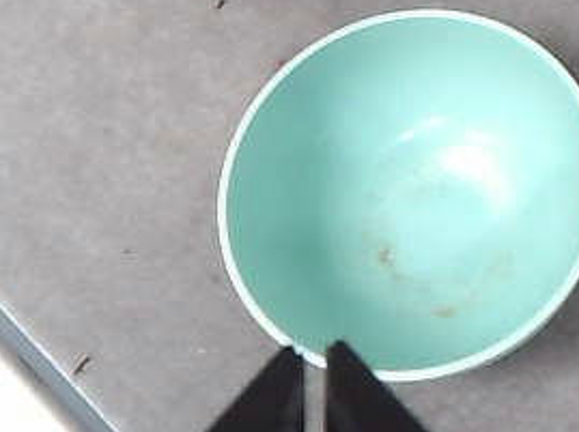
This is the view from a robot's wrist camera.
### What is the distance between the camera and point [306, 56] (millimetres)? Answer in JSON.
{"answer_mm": 326}

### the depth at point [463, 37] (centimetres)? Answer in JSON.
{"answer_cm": 32.2}

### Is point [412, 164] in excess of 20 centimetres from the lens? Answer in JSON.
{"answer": true}

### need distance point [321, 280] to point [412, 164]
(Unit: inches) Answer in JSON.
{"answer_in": 2.2}

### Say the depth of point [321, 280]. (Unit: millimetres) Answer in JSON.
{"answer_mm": 331}

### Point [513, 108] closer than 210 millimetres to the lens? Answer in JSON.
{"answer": false}

